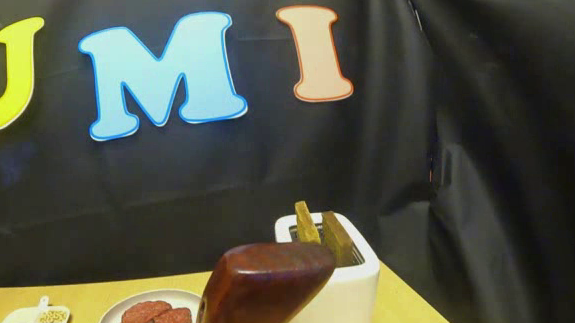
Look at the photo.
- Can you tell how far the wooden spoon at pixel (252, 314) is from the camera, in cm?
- The depth of the wooden spoon at pixel (252, 314) is 7.3 cm.
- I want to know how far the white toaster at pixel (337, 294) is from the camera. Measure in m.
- The white toaster at pixel (337, 294) sits 0.356 m from the camera.
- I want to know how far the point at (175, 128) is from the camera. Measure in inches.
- Measured from the camera, the point at (175, 128) is 27.8 in away.
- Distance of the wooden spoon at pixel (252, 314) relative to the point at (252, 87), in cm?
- The segment joining the point at (252, 87) and the wooden spoon at pixel (252, 314) has a length of 73.9 cm.
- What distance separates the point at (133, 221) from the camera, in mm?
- The range from the camera to the point at (133, 221) is 684 mm.
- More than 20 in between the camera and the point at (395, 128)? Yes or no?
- Yes.
